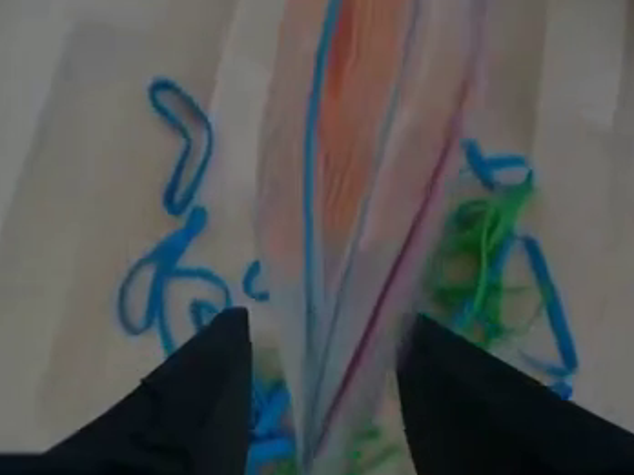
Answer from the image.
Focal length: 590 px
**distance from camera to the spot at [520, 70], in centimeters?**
33.5 cm

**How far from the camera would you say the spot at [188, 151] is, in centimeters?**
30.4 cm

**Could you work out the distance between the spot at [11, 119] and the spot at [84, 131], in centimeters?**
4.0 cm

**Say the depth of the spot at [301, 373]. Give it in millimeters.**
283 mm

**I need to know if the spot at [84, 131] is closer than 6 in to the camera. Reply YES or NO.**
NO

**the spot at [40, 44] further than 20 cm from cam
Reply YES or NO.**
YES

